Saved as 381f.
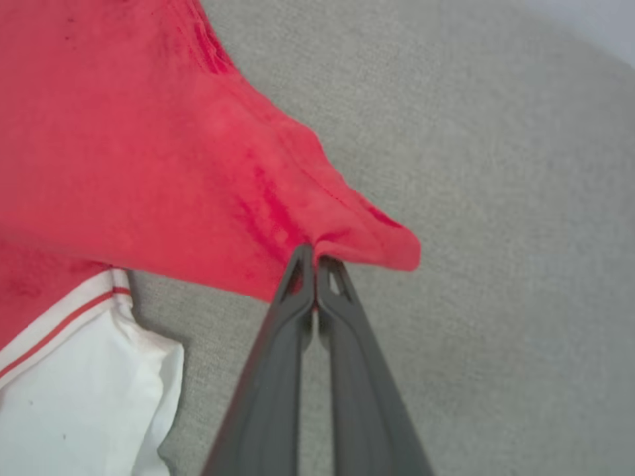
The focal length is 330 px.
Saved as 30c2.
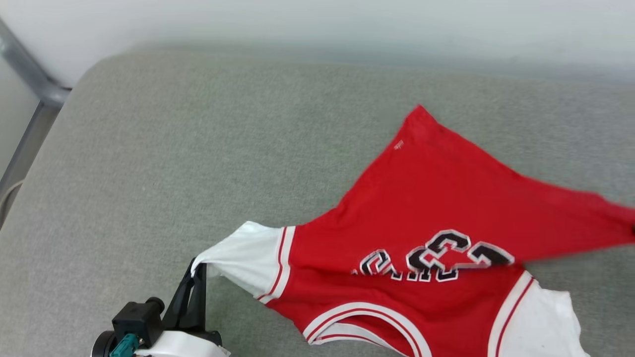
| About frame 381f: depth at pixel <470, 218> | 22 centimeters |
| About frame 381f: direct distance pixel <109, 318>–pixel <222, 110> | 13 centimeters |
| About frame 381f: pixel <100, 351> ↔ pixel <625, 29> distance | 60 centimeters |
